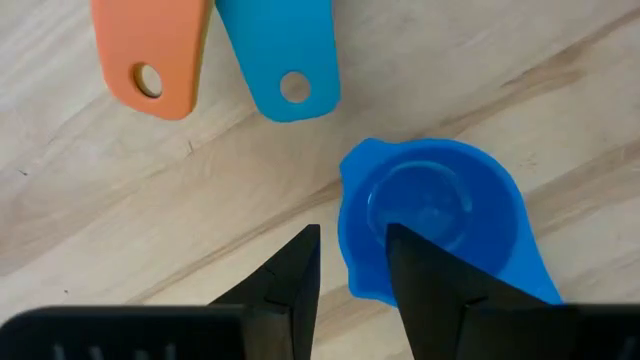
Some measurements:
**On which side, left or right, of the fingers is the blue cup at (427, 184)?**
Right.

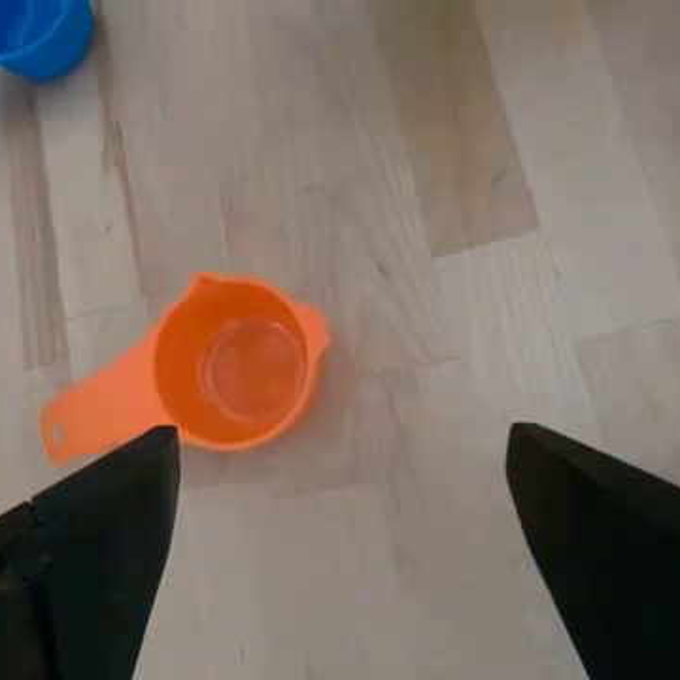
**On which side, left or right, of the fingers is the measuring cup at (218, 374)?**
Left.

